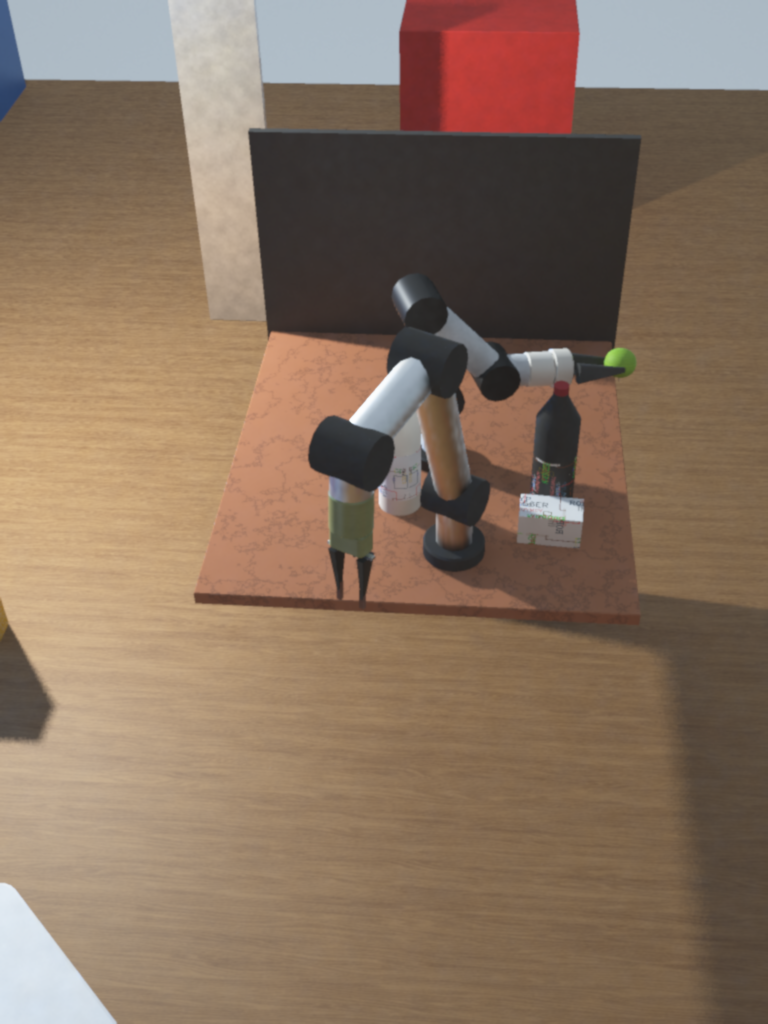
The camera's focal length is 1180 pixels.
### camera to the box at [550, 521] distance pls
I need it in m.
2.33 metres

### Tell me the distance between the camera and the bottle at [556, 445]. I need it in m.
2.29 metres

### Could you figure out which of the spot at pixel [414, 479] and the spot at pixel [474, 234] is farther away?
the spot at pixel [474, 234]

### What's the distance to the spot at pixel [467, 542] from the camera position (m)?
2.31 metres

### If you measured straight from the spot at pixel [474, 234] to the box at [550, 521] with a ruler, what would you get (m)?
0.82 metres

### How far into the scene is the spot at pixel [568, 270], counting from the camera (m)?
2.82 metres

### Give the range difference of the spot at pixel [129, 628] relative to the spot at pixel [434, 446]. I need it in m.
1.33 metres

